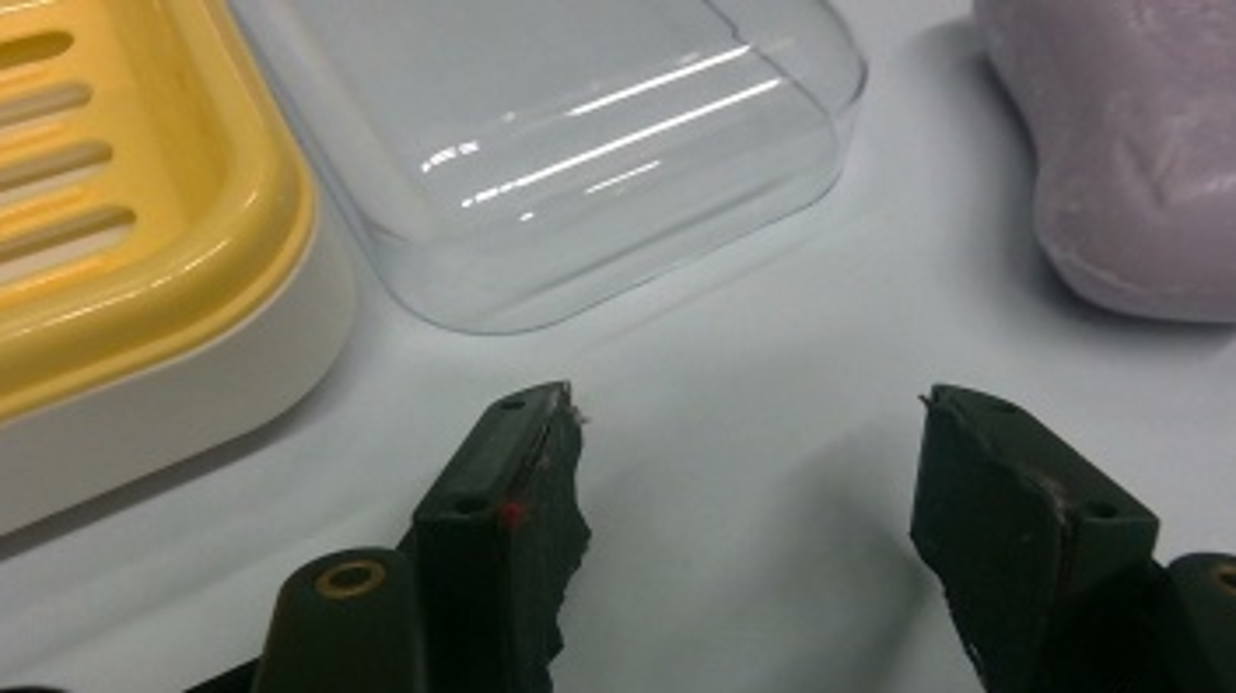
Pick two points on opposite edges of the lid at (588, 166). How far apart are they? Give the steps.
Physical span ≈ 9.7 cm
Opposite edges: (334, 166), (838, 166)
Span in pixels = 838 − 334 = 504 px
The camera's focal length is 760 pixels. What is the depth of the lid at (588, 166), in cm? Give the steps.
Distance from the camera = focal length × physical span ÷ span in pixels = 760 × 9.7 ÷ 504 = 14.6 cm
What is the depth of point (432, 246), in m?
0.134
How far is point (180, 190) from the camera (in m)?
0.126
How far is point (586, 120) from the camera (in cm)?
15.3
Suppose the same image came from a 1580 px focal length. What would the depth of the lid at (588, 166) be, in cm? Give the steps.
Distance from the camera = focal length × physical span ÷ span in pixels = 1580 × 9.7 ÷ 504 = 30.4 cm
